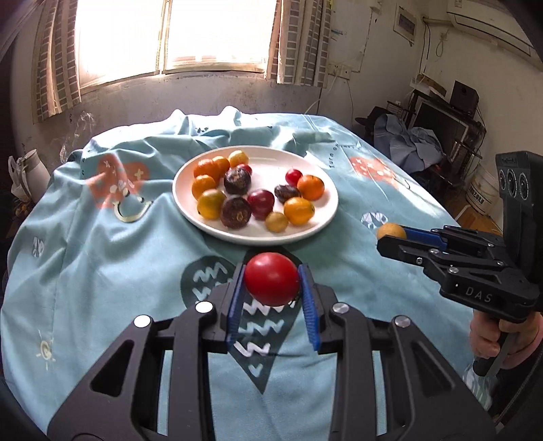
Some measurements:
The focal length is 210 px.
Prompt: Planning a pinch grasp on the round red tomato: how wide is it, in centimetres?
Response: 3.0 centimeters.

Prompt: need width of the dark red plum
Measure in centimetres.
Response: 3.5 centimeters.

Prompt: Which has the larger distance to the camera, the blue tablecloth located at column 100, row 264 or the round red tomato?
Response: The blue tablecloth.

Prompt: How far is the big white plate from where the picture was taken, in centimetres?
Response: 25.0 centimeters.

